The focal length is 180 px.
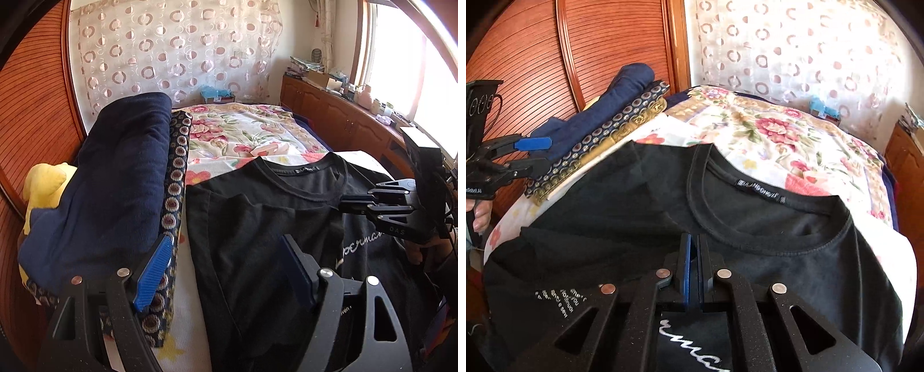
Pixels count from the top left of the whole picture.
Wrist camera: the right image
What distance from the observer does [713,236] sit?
14.1cm

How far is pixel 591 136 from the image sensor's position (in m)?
0.191

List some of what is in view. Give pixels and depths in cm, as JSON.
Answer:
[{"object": "floral bedspread", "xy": [781, 135], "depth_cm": 73.1}, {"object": "black T-shirt", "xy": [781, 229], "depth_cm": 14.0}]

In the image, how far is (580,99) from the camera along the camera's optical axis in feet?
1.966

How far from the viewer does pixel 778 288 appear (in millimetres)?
64

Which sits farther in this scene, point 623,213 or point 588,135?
point 588,135

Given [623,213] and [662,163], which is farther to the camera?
[662,163]

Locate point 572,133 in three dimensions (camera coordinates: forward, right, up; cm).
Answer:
(17.7, -16.0, 8.1)

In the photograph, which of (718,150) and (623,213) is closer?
(623,213)

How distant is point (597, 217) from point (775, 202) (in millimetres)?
176

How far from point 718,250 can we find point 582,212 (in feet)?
0.470

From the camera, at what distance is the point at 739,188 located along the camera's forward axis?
0.176 metres

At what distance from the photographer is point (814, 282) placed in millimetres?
101

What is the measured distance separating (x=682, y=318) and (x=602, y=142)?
0.216 m

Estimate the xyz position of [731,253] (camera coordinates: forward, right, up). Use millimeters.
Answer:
(130, 28, -45)

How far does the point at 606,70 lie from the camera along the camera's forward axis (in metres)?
0.626

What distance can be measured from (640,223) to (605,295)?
94mm

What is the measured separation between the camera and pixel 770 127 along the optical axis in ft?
2.540
